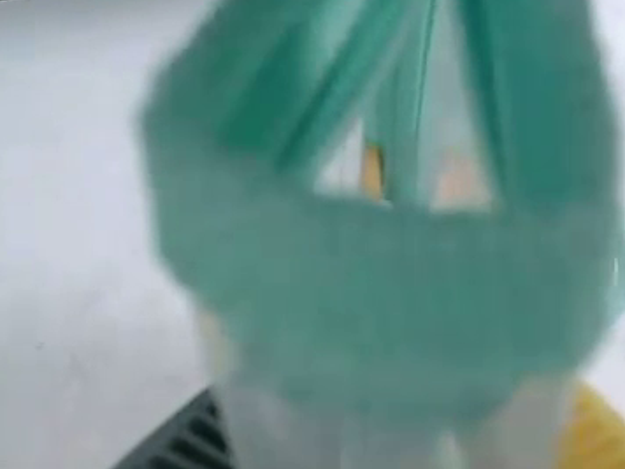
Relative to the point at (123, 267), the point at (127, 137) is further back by 5 centimetres.
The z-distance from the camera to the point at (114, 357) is 30 centimetres.
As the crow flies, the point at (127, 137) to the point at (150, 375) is 13 centimetres.
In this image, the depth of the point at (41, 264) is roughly 34 centimetres.
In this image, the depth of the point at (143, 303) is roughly 32 centimetres.
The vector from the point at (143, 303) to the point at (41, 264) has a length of 5 centimetres.
